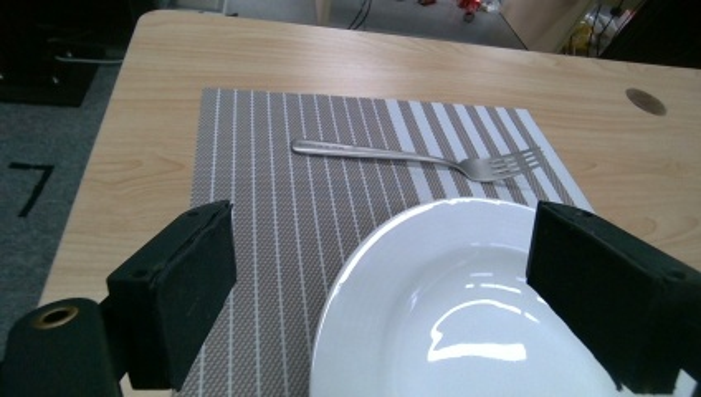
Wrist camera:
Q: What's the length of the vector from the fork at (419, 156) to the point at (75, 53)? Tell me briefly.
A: The straight-line distance between the fork at (419, 156) and the point at (75, 53) is 1460 mm.
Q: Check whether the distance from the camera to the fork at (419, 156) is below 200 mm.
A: No
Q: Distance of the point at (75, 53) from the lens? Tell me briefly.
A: From where the picture was taken, the point at (75, 53) is about 1229 mm away.
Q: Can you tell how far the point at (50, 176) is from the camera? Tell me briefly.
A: The point at (50, 176) is at a depth of 951 mm.
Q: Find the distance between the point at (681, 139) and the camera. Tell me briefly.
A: The point at (681, 139) lies at roughly 384 mm from the camera.
